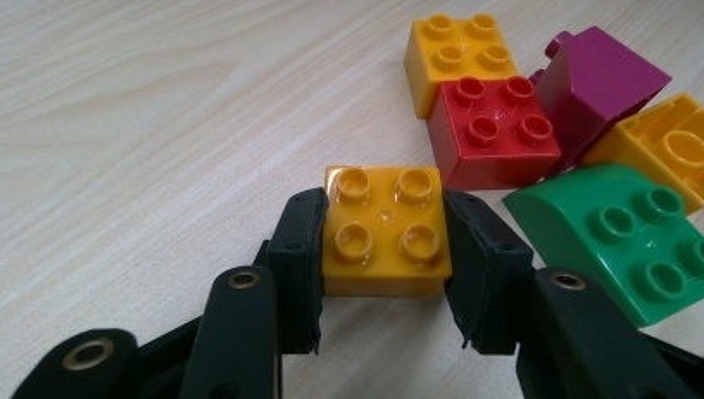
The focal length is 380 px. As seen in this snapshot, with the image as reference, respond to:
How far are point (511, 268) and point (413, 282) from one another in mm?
22

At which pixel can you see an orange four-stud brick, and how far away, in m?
(382, 228), 0.090 m

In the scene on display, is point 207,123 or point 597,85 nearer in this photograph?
point 597,85

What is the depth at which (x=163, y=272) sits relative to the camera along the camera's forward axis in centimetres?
10.8

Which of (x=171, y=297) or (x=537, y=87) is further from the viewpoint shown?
(x=537, y=87)

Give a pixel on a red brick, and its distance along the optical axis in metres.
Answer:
[492, 128], 0.112 metres

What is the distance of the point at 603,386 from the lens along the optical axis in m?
0.05

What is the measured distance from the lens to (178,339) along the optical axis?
0.07 metres

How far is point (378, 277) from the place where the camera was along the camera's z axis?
0.08 metres

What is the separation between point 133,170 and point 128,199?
0.01 metres

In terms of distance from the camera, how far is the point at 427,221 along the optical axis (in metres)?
0.09

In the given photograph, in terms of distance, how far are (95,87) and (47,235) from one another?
0.06 m

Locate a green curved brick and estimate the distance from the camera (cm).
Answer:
(628, 235), 9.3 cm

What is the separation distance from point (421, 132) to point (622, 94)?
6.1 cm

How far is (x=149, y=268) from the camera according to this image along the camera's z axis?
0.11 m

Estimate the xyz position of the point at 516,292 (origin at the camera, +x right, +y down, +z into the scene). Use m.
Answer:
(0.032, 0.018, 0.072)

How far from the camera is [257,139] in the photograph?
0.436 feet

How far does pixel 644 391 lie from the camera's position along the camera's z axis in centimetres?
4.6

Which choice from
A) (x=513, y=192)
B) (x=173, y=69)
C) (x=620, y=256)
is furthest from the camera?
(x=173, y=69)

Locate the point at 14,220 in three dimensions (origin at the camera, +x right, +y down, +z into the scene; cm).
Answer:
(-10.3, 0.6, 11.3)
